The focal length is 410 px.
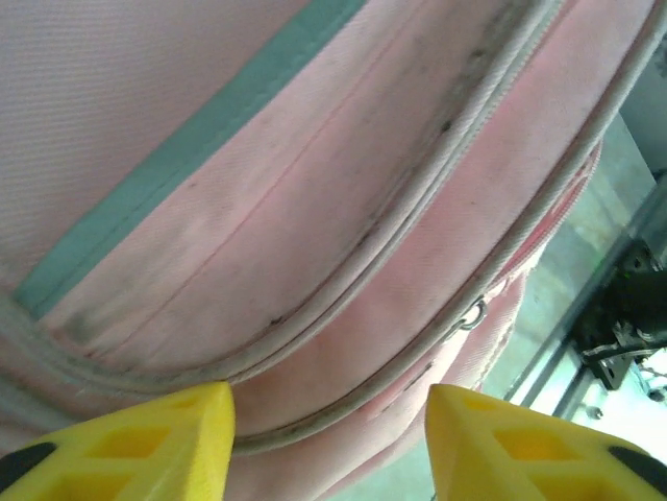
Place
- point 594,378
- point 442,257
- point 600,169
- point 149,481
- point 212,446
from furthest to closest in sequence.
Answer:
point 600,169 → point 594,378 → point 442,257 → point 212,446 → point 149,481

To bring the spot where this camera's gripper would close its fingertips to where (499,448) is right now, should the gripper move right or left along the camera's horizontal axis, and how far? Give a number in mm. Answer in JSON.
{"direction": "right", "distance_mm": 27}

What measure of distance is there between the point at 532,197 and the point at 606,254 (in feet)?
1.347

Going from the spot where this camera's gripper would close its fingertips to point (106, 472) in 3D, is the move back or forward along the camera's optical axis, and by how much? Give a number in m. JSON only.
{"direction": "back", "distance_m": 0.034}

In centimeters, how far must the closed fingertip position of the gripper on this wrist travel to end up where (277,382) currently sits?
1.8

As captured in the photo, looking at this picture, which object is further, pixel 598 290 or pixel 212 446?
pixel 598 290

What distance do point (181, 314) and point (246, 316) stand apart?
1.5 centimetres

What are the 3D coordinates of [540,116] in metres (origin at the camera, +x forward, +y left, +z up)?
(0.103, -0.054, 0.035)

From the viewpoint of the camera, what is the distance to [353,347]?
0.347 feet

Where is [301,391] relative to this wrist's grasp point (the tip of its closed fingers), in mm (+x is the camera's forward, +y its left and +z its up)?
(13, 7, -2)

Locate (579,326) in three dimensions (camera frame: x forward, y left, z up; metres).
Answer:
(0.369, -0.230, -0.065)

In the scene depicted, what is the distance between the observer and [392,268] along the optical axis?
10.7cm

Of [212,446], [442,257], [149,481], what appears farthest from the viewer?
[442,257]

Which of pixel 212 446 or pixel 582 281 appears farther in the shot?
pixel 582 281

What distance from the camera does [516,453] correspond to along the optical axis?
7.3 centimetres

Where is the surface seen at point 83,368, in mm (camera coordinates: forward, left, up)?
(93, 56, -26)

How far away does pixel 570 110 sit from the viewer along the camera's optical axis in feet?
0.335

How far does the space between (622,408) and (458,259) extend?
392 millimetres

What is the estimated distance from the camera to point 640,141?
0.603 m

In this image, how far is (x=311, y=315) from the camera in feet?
0.318

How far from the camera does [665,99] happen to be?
0.564m

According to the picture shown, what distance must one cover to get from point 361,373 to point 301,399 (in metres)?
0.017

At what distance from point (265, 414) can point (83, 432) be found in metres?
0.047

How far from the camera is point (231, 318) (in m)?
0.100

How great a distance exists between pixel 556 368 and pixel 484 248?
29.8 cm

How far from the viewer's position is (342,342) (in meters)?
0.106

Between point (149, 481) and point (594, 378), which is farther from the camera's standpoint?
point (594, 378)
